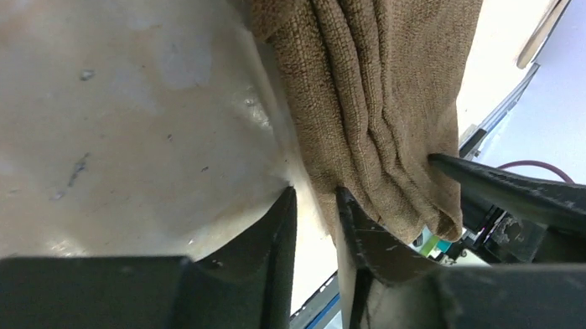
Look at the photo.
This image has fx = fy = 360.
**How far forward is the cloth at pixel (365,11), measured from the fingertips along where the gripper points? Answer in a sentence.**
Along the gripper's pointing direction, the cloth at pixel (365,11) lies ahead of the fingertips by 0.5 cm.

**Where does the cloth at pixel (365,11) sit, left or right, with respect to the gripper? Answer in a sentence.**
To center on the cloth at pixel (365,11), the arm must translate right.

